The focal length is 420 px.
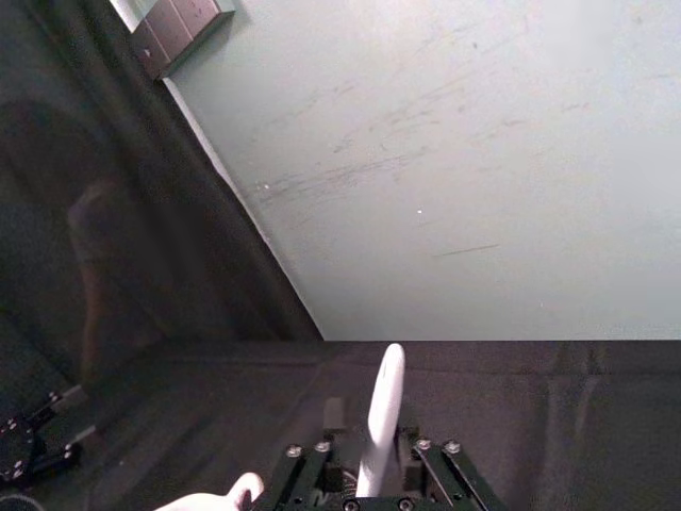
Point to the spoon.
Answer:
(382,409)

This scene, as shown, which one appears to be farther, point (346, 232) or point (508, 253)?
point (346, 232)

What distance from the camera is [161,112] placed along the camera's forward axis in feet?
2.911

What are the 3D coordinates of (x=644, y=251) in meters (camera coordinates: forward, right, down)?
(0.591, 0.433, -0.007)

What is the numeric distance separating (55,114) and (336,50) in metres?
0.580

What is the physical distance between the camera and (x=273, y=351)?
1.982ft

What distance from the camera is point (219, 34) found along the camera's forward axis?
0.764 meters

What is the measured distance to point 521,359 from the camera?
14.48 inches

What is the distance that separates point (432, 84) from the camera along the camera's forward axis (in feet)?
2.025

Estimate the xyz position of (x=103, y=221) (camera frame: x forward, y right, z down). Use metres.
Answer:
(0.881, -0.500, -0.073)

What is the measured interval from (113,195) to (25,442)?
586mm

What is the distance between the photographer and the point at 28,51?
79.1 centimetres

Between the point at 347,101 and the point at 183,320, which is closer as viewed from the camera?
the point at 347,101

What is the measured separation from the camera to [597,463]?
0.267 meters

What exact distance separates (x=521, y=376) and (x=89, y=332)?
0.866 m

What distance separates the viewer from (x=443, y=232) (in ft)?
2.441

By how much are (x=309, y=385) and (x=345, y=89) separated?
47.6 cm

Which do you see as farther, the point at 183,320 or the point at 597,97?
the point at 183,320
